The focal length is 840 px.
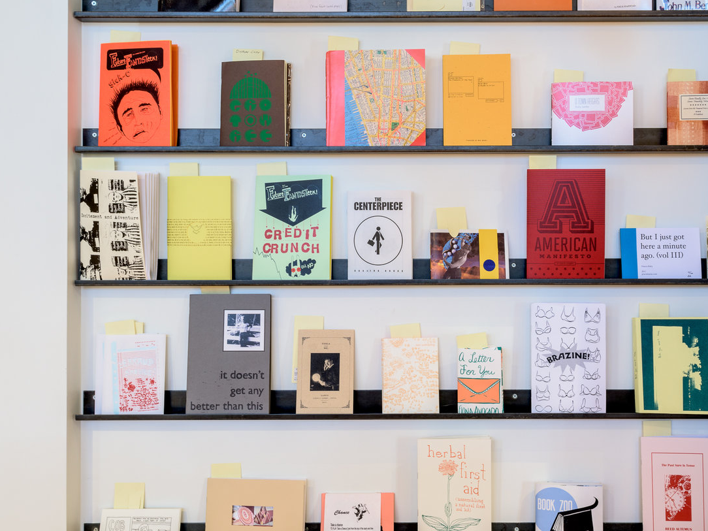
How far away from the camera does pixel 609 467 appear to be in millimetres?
2310

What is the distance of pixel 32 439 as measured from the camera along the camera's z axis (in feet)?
7.45

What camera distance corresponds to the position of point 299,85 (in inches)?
93.1

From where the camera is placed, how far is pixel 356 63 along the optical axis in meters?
2.29

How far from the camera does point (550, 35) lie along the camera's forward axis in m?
2.32

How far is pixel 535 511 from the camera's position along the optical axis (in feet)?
7.55

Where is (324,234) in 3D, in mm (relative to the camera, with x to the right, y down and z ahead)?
(-78, -86, 2309)

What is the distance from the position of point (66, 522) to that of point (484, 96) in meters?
1.59

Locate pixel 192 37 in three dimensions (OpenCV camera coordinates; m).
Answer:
(-0.45, -0.64, 2.37)

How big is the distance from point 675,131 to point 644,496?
0.99 m

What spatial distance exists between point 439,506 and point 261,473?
19.6 inches

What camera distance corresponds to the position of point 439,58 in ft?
7.69

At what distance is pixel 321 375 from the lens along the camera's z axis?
2.31m

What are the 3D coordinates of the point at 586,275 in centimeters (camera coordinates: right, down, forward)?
(63, 3, 224)

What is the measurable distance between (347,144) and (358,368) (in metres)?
0.62

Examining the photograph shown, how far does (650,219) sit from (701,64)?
1.49 feet

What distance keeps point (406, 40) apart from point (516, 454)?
1.20 metres

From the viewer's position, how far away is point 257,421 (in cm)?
237
